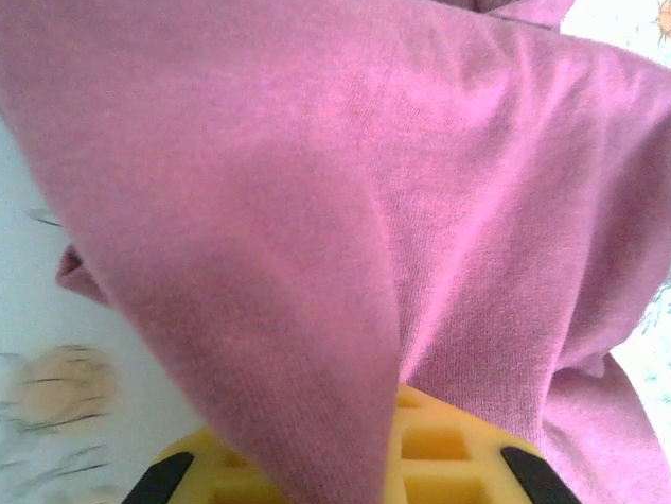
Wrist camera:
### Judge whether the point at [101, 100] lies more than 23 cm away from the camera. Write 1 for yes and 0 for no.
0

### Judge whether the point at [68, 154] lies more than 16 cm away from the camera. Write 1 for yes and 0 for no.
0

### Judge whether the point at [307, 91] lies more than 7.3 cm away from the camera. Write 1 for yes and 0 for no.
1

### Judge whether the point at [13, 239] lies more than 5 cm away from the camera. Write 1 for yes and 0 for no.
1

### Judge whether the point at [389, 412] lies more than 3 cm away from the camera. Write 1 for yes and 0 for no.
1

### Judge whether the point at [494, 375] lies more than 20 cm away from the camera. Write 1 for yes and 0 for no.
0

